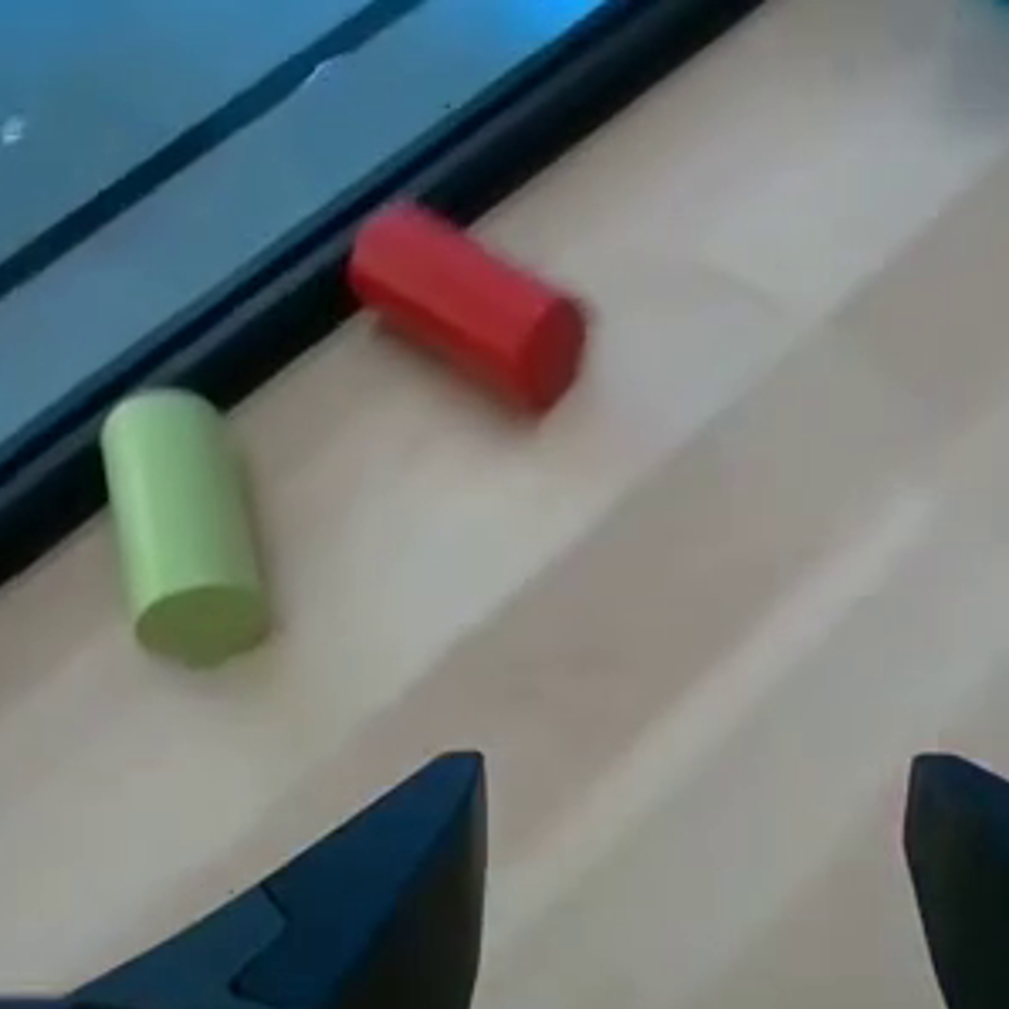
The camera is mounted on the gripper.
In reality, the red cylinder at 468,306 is 3cm wide.
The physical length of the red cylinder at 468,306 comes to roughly 7cm.
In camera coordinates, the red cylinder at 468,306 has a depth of 27cm.
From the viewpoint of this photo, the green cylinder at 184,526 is 25cm away.
